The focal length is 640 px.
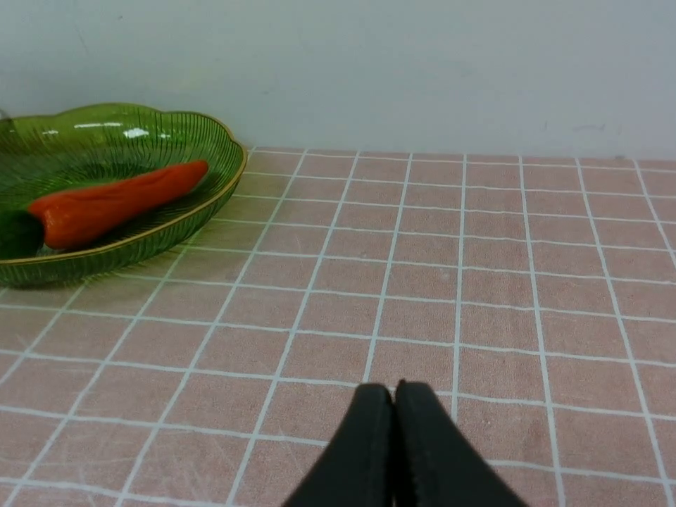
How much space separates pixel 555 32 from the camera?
48.0 centimetres

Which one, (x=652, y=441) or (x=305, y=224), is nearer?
(x=652, y=441)

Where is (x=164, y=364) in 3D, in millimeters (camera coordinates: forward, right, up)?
(351, -94, -60)

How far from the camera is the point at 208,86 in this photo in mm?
558

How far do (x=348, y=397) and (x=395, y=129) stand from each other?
0.969 feet

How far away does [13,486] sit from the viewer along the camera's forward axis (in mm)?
290

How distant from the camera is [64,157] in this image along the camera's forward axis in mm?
546

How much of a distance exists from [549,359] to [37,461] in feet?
0.839

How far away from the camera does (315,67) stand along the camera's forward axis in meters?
0.530

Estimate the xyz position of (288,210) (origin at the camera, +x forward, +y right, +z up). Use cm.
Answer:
(48.6, -3.7, 3.3)

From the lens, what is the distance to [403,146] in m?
0.559

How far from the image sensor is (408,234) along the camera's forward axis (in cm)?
44.9

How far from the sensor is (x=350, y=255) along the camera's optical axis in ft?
1.410

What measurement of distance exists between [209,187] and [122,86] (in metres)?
0.143

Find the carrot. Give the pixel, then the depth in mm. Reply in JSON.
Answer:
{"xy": [112, 201], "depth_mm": 453}

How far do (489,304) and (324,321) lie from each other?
0.099 m

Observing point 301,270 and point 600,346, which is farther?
point 301,270

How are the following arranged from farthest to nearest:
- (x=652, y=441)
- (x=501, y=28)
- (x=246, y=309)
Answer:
(x=501, y=28) > (x=246, y=309) > (x=652, y=441)

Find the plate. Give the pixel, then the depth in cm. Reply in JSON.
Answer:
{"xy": [120, 247], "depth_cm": 39.0}
